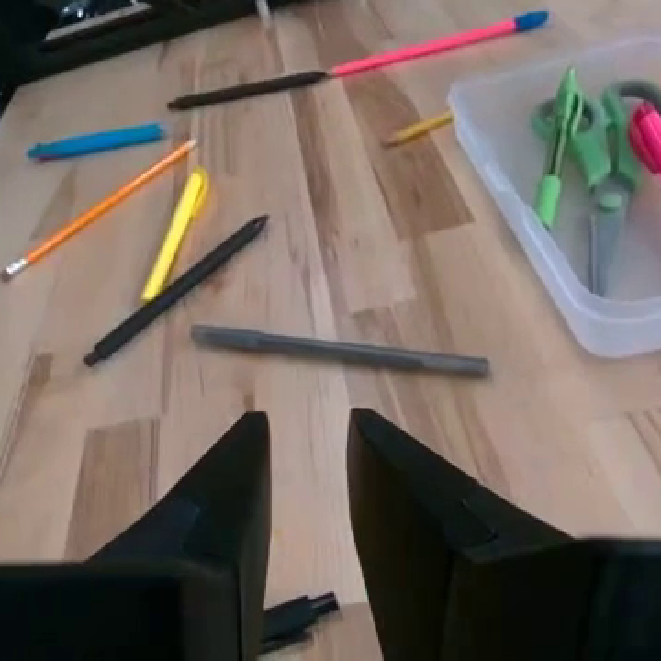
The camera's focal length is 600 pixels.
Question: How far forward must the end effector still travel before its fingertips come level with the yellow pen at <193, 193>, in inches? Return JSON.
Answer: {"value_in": 12.9}

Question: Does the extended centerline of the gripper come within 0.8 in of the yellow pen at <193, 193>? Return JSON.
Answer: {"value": false}

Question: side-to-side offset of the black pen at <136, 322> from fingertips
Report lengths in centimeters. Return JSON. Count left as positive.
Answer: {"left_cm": 7.4}

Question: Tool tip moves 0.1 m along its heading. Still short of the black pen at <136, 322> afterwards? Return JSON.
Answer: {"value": true}

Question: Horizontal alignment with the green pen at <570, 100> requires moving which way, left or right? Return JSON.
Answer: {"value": "right"}

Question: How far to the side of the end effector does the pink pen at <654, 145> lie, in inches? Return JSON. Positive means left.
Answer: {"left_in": -7.9}

